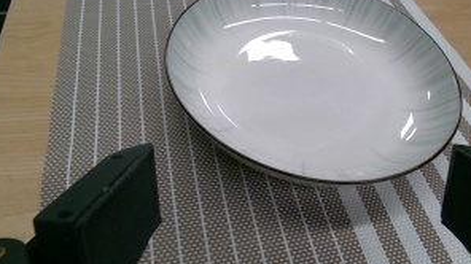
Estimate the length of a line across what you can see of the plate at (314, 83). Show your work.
Physical size ~ 17.5 cm
Edges: (166, 51), (461, 110)
Apparent size = sqrt((461 - 166)**2 + (110 - 51)**2) = 301 px
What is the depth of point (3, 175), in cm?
17.4
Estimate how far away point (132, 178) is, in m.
0.078
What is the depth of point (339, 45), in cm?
26.8
